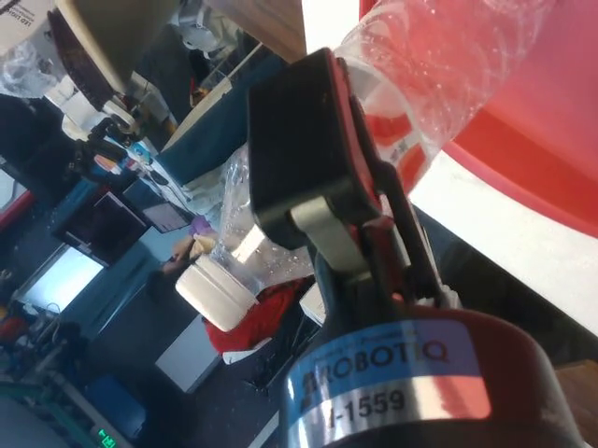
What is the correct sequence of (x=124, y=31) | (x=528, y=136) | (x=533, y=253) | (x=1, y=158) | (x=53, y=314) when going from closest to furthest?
(x=528, y=136) < (x=533, y=253) < (x=124, y=31) < (x=1, y=158) < (x=53, y=314)

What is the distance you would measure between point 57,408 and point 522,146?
4.79 metres

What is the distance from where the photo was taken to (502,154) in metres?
0.39

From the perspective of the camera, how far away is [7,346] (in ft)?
13.04

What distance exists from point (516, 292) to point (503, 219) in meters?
1.25

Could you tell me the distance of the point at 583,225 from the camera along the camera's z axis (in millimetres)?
379

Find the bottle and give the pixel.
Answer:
(430, 84)

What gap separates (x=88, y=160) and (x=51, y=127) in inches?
25.23

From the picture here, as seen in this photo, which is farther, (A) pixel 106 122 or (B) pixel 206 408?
(B) pixel 206 408

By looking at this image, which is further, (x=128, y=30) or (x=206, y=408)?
(x=206, y=408)

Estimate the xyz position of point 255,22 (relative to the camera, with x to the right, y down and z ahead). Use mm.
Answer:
(-49, -228, 616)

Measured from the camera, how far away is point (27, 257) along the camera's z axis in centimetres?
496.9

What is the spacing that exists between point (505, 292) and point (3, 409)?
12.861 ft

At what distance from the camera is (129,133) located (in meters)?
2.03

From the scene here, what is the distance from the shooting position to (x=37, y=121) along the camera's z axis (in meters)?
2.56

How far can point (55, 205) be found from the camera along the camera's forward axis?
8.829 feet

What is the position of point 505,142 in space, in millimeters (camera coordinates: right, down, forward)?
(141, -63, 392)

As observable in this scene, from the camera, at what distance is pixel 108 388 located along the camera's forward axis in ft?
15.00
